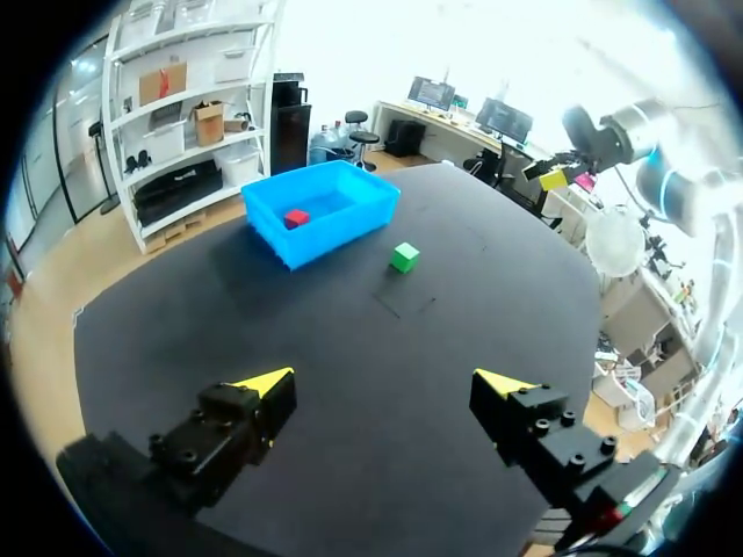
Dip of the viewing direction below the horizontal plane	46°
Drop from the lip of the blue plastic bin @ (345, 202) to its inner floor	6.6 centimeters
